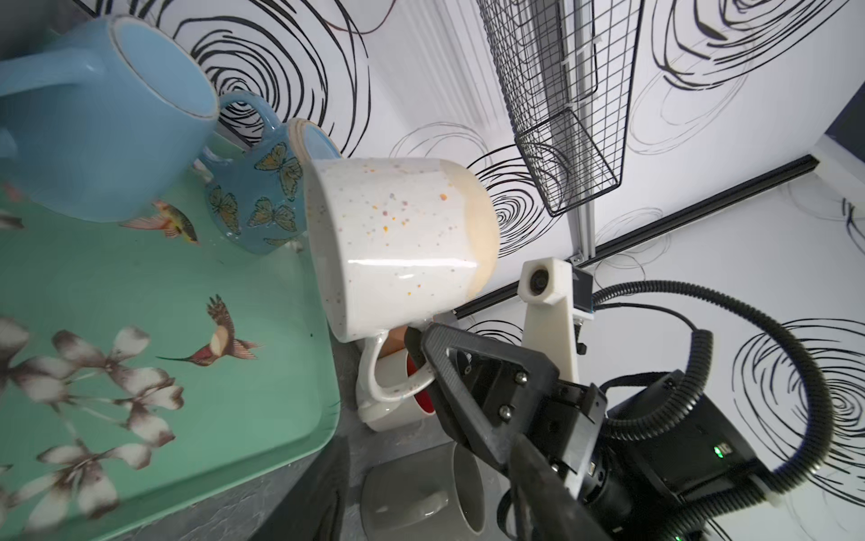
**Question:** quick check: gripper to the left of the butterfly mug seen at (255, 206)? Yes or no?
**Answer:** no

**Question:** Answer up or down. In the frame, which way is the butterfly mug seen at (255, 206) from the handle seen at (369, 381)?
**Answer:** up

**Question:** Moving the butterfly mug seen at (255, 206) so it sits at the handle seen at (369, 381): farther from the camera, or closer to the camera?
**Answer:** closer

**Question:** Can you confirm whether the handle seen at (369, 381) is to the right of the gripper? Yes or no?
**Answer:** no

